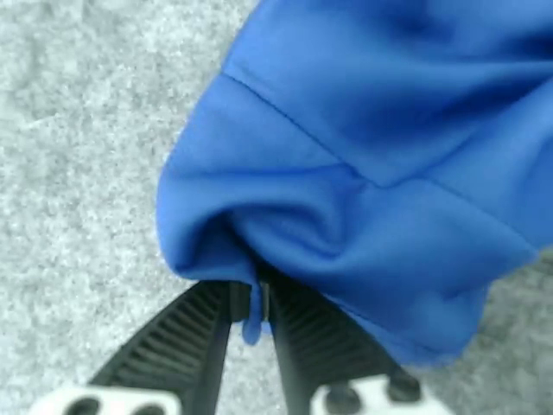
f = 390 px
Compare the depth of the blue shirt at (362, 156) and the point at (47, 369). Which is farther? the point at (47, 369)
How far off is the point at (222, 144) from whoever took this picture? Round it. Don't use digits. eleven centimetres
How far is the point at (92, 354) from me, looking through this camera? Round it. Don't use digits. thirteen centimetres
